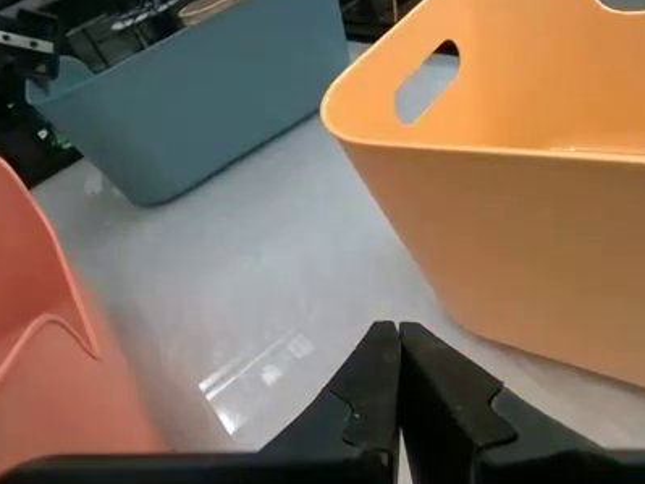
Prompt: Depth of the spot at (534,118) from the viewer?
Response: Approximately 29.2 cm.

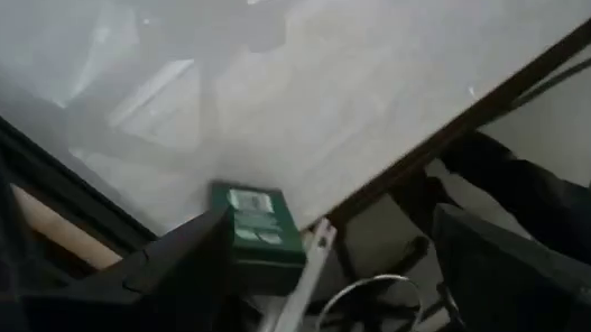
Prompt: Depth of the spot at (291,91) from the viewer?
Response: Approximately 25.4 cm.

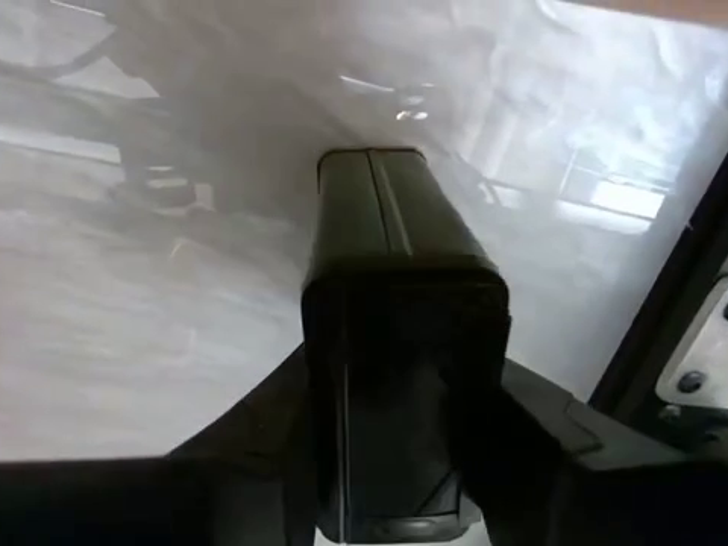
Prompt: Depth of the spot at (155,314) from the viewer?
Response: Approximately 16.0 cm.

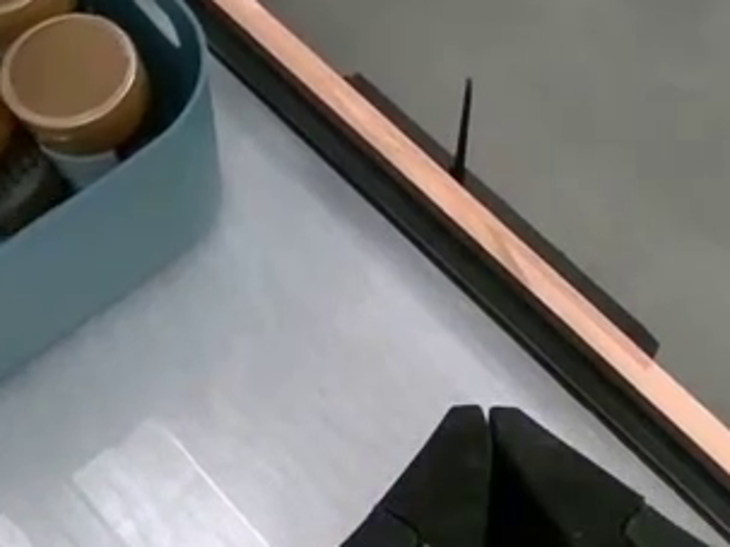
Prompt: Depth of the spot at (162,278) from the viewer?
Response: Approximately 43.2 cm.

